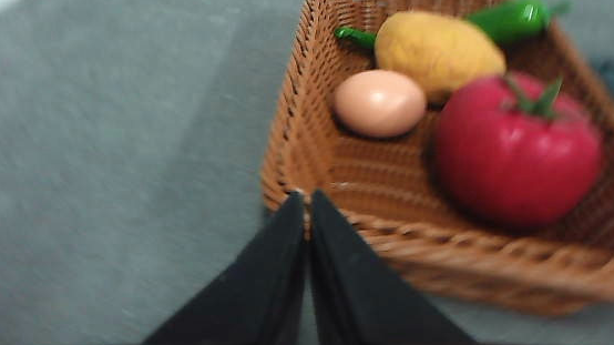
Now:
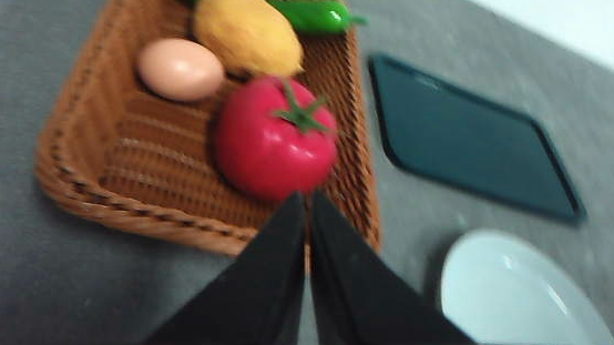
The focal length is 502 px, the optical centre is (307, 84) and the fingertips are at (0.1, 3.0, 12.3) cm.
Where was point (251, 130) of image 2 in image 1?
[482, 132]
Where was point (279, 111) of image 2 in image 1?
[511, 104]
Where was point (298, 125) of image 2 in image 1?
[539, 114]
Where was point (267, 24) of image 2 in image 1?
[456, 34]
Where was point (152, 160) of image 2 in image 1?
[374, 200]
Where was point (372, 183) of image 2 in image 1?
out of view
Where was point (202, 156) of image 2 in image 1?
[426, 191]
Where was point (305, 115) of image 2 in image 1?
[542, 106]
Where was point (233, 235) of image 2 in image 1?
[503, 250]
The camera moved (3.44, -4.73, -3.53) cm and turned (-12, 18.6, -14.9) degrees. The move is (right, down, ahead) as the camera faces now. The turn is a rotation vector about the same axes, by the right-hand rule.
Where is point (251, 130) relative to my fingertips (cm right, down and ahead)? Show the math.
Same point in image 1: (482, 132)
Lens distortion: small
Without the rotation = (482, 132) rotated by (12, -18.6, 14.9) degrees = (310, 47)
Disparity in y = 47 - 130 = -83 px
Pixels from centre = 47 - 84 = -37 px
Depth = (focal length · move down - pixels from centre · move ahead) / disparity = (502 · (-4.73) - (-37) · (-3.53)) / (-83) = (-2374.46 - 130.61) / (-83) = -2505.07 / (-83) = 30.2 cm
Right of the camera = (x - centre x) · depth / focal length = (251 - 307) · 30.2 / 502 = -3.4 cm
Down from the camera = (y - centre y) · depth / focal length = (130 - 84) · 30.2 / 502 = 2.8 cm
Offset = (right, down, depth) - fingertips = (-3.4, 2.8, 30.2) - (0.1, 3.0, 12.3) = (-3.5, -0.2, 17.9) cm
Between the fingers? no
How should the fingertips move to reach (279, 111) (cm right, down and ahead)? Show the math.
Same point in image 1: (511, 104)
Lens distortion: small
Without the rotation = (511, 104) rotated by (12, -18.6, 14.9) degrees = (342, 29)
Disparity in y = 29 - 111 = -82 px
Pixels from centre = 29 - 84 = -55 px
Depth = (focal length · move down - pixels from centre · move ahead) / disparity = (502 · (-4.73) - (-55) · (-3.53)) / (-82) = (-2374.46 - 194.15) / (-82) = -2568.61 / (-82) = 31.3 cm
Right of the camera = (x - centre x) · depth / focal length = (279 - 307) · 31.3 / 502 = -1.7 cm
Down from the camera = (y - centre y) · depth / focal length = (111 - 84) · 31.3 / 502 = 1.7 cm
Offset = (right, down, depth) - fingertips = (-1.7, 1.7, 31.3) - (0.1, 3.0, 12.3) = (-1.8, -1.3, 19.0) cm
Between the fingers? no
